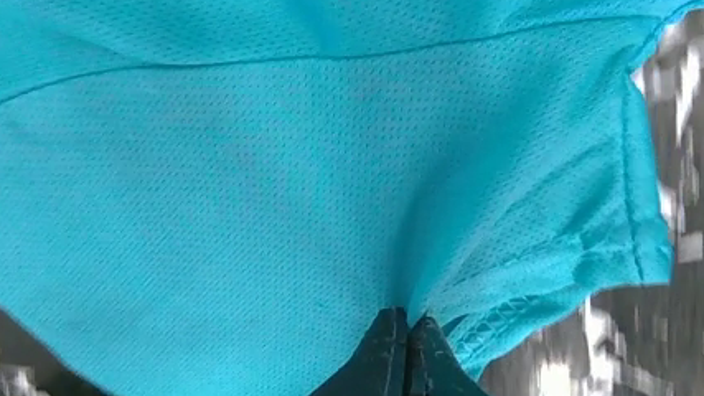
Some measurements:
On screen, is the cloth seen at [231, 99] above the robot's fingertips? yes
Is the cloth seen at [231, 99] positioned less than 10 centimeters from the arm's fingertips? yes
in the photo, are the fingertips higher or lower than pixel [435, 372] higher
